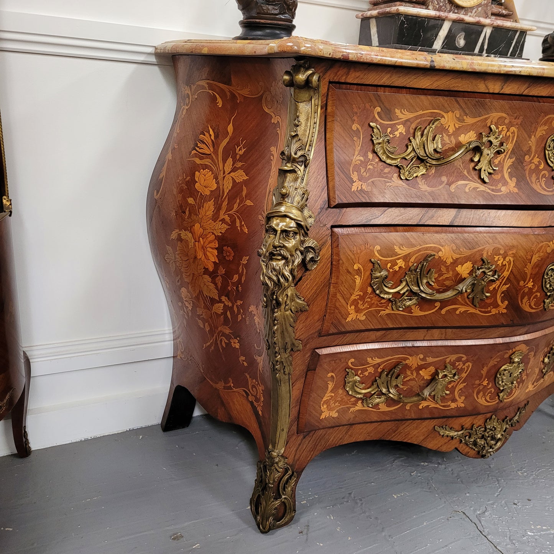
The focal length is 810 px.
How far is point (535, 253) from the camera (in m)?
1.579
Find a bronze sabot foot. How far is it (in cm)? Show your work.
Location: (274, 492)
Endpoints: (271, 530), (276, 450)
Apparent span = √((276 - 271)² + (530 - 450)²) = 80 px
True span ≈ 15.5 cm
Depth = focal length × true span / apparent span = 810 × 15.5 / 80 = 156.9 cm
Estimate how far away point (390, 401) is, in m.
1.618
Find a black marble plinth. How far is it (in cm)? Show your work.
Location: (444, 40)
Endpoints: (359, 28), (524, 43)
Apparent span = √((524 - 359)² + (43 - 28)²) = 166 px
True span ≈ 34.8 cm
Depth = focal length × true span / apparent span = 810 × 34.8 / 166 = 169.8 cm
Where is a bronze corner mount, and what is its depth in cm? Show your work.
Location: (283, 291)
Endpoints: (270, 530), (300, 58)
Apparent span = √((300 - 270)² + (530 - 58)²) = 473 px
True span ≈ 81.3 cm
Depth = focal length × true span / apparent span = 810 × 81.3 / 473 = 139.2 cm
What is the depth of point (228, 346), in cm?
160.6
